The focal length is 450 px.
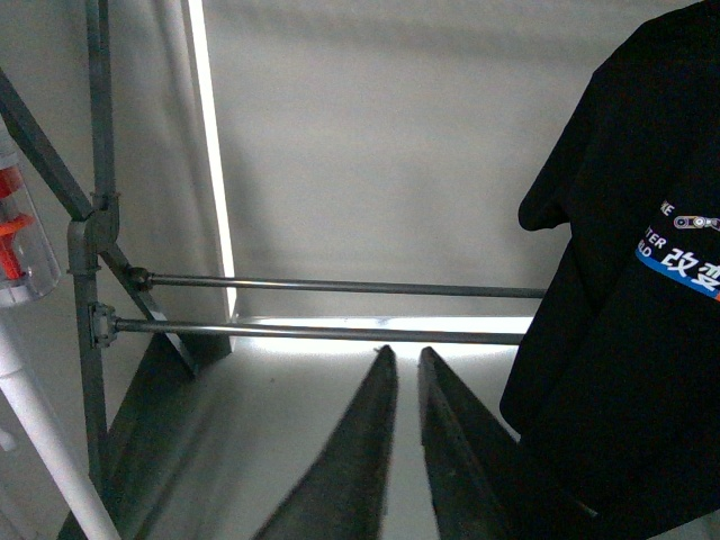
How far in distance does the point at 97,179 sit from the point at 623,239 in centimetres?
91.0

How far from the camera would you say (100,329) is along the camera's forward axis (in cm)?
85.9

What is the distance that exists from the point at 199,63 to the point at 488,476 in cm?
122.9

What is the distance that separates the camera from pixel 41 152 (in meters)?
0.665

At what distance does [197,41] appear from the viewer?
1051mm

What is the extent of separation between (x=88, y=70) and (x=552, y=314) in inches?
37.42

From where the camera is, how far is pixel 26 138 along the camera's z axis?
25.00 inches

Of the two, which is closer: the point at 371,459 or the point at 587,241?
the point at 371,459

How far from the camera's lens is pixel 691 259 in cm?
53.9

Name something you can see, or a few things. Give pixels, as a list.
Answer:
- T-shirt (630,336)

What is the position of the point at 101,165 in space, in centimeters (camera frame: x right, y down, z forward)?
(-49.1, -21.1, 84.8)

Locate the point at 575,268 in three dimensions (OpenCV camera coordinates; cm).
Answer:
(33.6, -1.3, 69.7)

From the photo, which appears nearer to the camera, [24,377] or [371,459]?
[371,459]

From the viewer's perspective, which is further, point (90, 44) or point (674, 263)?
point (90, 44)

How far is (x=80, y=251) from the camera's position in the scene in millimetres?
795

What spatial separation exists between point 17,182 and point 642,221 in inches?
30.38

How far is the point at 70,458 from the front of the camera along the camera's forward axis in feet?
2.090

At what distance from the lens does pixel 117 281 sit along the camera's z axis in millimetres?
1005
